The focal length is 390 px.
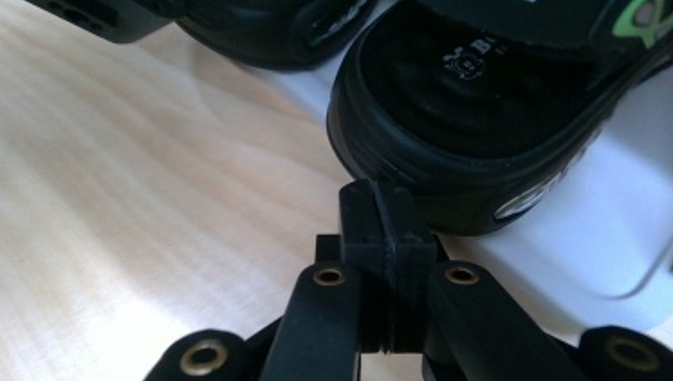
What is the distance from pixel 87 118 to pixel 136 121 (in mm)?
20

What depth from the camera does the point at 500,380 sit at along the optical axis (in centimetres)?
4.8

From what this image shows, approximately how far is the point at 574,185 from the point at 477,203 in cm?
6.4

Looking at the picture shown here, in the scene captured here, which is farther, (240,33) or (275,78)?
(275,78)

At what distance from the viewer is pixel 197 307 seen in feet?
0.423

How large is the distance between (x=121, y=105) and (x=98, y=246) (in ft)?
0.185

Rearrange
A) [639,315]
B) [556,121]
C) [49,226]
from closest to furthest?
[556,121] < [639,315] < [49,226]

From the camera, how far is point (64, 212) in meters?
0.142

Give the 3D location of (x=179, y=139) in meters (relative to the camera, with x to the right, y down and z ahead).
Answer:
(-0.060, -0.019, 0.149)

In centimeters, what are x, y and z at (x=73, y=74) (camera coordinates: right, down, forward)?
(-10.9, -4.8, 16.1)

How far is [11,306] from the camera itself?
0.432 feet

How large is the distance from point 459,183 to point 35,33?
0.625 ft

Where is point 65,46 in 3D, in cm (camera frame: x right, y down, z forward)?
(-11.5, -6.2, 16.6)

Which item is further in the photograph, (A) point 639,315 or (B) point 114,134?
(B) point 114,134

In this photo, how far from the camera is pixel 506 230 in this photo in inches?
4.94

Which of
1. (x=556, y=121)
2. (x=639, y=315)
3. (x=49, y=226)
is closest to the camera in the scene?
(x=556, y=121)

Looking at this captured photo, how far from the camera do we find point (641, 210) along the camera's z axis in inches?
4.93

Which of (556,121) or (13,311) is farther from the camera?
(13,311)

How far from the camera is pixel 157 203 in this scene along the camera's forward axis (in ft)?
0.464

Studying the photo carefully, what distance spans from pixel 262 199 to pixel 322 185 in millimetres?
22

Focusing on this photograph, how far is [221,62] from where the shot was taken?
6.29 inches

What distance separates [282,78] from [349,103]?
0.205 ft

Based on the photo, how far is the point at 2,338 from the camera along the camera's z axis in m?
0.128
